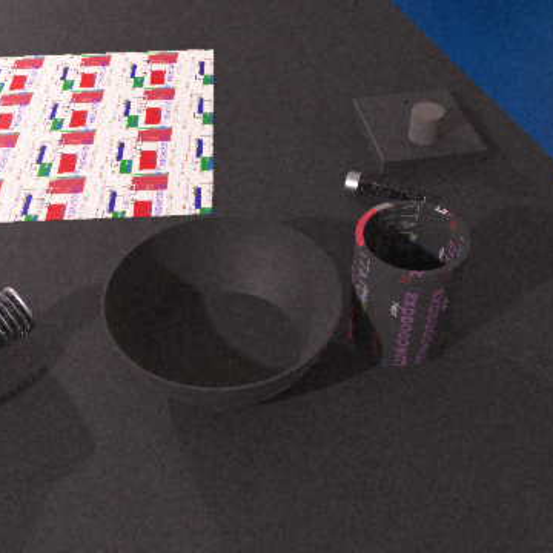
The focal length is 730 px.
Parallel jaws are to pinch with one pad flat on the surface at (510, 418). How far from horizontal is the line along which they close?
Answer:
90 degrees
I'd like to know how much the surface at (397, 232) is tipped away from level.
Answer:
89 degrees
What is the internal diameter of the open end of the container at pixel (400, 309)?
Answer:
4.6 centimeters
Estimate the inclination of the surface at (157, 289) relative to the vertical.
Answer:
29 degrees
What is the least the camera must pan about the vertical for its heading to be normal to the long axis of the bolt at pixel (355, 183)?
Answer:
22 degrees
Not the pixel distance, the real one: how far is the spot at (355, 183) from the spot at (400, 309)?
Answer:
13.9 centimeters
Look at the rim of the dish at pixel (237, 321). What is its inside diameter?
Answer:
11.1 centimeters
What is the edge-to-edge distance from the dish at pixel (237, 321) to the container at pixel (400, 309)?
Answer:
0.7 centimeters
